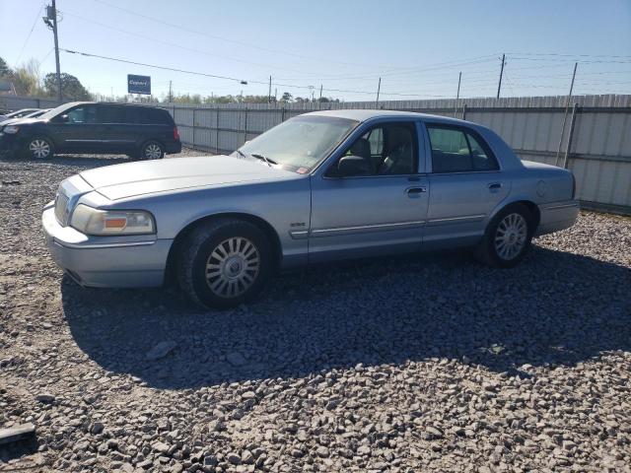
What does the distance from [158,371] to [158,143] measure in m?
13.7

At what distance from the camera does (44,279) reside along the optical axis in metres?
4.67

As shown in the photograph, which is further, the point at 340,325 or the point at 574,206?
the point at 574,206

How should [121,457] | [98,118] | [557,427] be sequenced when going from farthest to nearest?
[98,118] → [557,427] → [121,457]

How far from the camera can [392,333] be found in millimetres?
3982

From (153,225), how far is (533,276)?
4043mm

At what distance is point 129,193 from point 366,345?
211cm

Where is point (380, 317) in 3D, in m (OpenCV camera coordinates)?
(0.54, 0.68, 4.27)

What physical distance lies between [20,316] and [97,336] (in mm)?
708

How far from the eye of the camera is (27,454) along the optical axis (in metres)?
2.44

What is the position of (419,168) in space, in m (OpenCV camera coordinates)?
(1.02, -0.66, 5.04)

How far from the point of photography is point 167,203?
3842mm

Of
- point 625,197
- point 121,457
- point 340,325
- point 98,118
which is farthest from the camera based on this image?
point 98,118

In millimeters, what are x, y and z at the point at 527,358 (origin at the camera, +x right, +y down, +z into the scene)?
(1550, 888, 3740)

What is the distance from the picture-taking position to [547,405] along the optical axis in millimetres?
3115

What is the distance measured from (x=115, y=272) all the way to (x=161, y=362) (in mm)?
827

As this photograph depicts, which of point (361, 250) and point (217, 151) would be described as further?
point (217, 151)

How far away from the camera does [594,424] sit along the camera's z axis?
2.95 metres

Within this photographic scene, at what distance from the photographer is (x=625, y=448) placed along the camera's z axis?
2.74 m

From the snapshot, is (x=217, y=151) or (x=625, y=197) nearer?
(x=625, y=197)

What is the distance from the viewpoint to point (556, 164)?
34.4ft

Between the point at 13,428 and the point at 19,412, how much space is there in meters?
0.22

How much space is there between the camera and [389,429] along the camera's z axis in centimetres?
278
